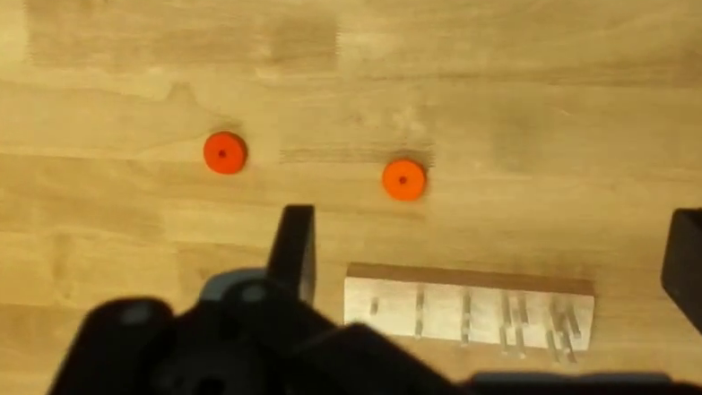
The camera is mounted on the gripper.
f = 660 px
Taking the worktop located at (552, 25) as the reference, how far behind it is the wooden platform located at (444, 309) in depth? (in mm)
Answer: 83 mm
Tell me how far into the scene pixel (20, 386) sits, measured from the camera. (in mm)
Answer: 693 mm
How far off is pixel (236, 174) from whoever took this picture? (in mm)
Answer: 581 mm
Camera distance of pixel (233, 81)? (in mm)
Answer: 554 mm
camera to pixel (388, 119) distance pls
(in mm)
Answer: 547 mm
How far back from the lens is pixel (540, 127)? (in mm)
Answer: 531 mm
